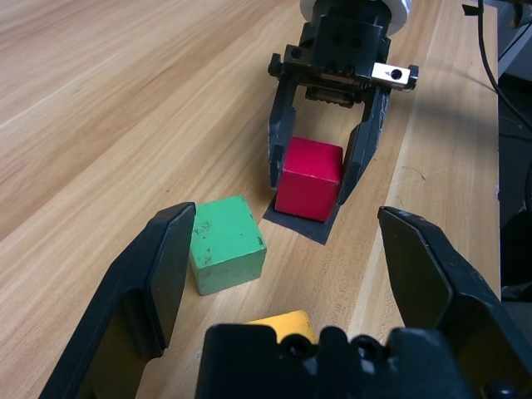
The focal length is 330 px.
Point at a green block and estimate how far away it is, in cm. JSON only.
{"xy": [228, 248], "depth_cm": 17.9}
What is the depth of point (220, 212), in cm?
19.2
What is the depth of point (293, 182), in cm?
21.9
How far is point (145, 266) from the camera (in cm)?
8.1
